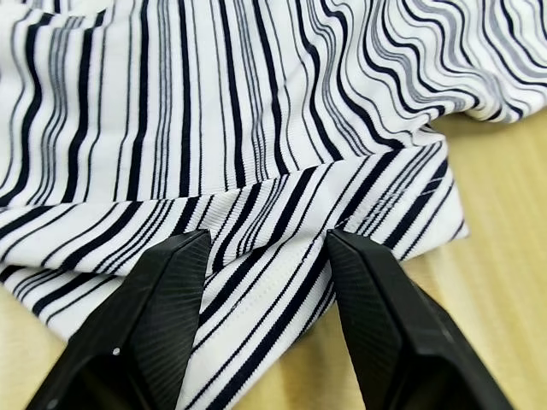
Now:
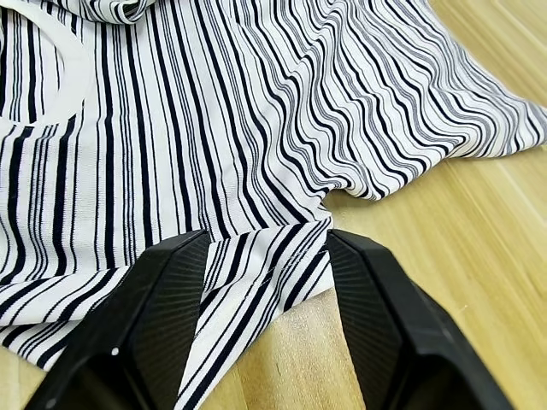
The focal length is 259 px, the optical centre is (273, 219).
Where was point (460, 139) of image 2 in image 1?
out of view
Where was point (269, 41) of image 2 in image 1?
out of view
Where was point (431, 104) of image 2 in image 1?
out of view
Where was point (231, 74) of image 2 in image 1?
out of view
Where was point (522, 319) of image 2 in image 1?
out of view
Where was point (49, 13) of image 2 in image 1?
out of view
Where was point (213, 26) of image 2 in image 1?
out of view
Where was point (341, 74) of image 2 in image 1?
out of view
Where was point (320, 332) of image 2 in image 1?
hidden
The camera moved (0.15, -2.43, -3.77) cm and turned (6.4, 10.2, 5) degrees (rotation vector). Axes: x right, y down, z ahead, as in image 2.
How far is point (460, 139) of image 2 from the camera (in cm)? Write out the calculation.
Match in image 1: out of view, so can't triangulate
Estimated depth ≈ 17.3 cm
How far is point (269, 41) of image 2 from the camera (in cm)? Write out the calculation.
Match in image 1: out of view, so can't triangulate
Estimated depth ≈ 20.5 cm
